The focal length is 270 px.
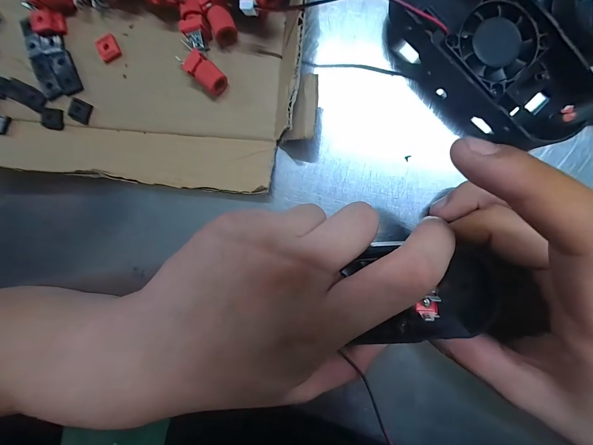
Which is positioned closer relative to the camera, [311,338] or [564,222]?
[564,222]

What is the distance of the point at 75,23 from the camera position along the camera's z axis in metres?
0.182

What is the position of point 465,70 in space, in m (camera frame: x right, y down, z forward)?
(0.081, -0.073, 0.130)

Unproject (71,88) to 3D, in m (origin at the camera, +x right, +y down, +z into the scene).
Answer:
(-0.151, -0.090, 0.181)

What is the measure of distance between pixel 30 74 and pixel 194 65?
127 mm

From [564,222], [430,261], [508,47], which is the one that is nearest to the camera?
[564,222]

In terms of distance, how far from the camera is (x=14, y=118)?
190mm

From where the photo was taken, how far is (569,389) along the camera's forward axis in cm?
10.4

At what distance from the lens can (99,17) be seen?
0.178 m

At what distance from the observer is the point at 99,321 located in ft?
0.394

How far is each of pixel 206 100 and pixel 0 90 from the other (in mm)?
148

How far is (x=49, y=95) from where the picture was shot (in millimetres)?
185

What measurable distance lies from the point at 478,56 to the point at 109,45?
218 mm

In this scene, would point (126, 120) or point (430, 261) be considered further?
point (126, 120)

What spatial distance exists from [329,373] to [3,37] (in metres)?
0.311

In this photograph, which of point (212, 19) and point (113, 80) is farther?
point (113, 80)

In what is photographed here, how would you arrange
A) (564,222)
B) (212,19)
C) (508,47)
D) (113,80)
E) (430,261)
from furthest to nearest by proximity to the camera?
1. (113,80)
2. (212,19)
3. (508,47)
4. (430,261)
5. (564,222)

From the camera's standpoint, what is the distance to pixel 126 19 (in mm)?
178

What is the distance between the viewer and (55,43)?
7.08 inches

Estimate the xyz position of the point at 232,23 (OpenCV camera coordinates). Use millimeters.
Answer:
(-38, -117, 159)

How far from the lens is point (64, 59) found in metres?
0.181

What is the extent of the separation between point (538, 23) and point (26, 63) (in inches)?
12.31

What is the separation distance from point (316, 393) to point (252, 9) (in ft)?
0.651
